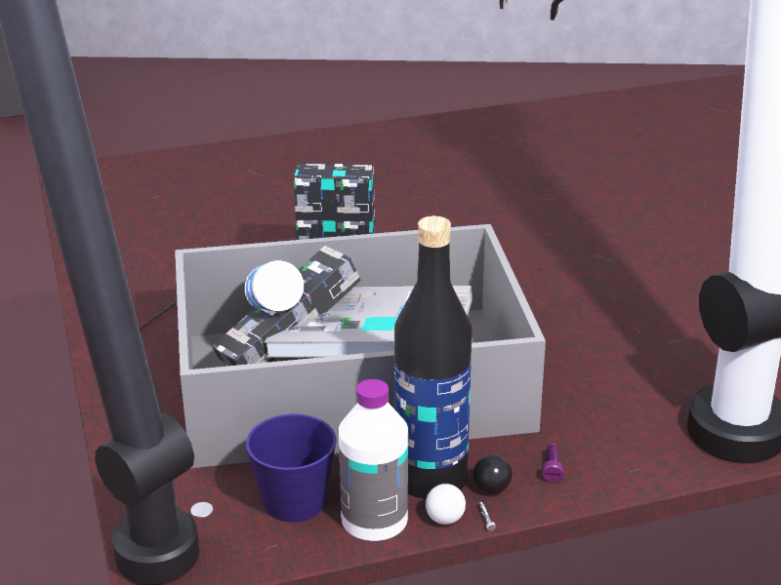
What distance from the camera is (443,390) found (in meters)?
1.278

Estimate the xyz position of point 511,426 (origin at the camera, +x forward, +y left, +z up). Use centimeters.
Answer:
(143.3, -13.1, -14.6)

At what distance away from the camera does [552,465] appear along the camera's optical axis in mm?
1359

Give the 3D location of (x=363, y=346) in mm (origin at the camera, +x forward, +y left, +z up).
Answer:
(1423, 29, -59)

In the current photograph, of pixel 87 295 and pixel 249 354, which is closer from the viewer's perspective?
pixel 87 295

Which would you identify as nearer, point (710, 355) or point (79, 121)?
point (79, 121)

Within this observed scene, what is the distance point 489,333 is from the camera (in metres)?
1.605

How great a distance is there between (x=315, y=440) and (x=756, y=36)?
58.1 centimetres

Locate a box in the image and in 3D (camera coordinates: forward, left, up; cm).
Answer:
(315, 300), at (148.1, 8.4, -0.9)

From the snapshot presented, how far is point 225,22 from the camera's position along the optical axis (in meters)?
4.630

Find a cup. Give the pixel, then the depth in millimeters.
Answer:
(292, 450), 1356 millimeters

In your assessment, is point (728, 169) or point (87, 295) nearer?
point (87, 295)

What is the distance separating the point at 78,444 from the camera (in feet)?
9.222

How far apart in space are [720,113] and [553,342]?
0.761 m

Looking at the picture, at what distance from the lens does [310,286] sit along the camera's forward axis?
1479mm

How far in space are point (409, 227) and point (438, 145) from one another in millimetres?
272

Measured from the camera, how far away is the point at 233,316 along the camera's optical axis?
1.600 meters

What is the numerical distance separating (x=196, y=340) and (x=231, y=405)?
254mm

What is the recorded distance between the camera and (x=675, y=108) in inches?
86.12
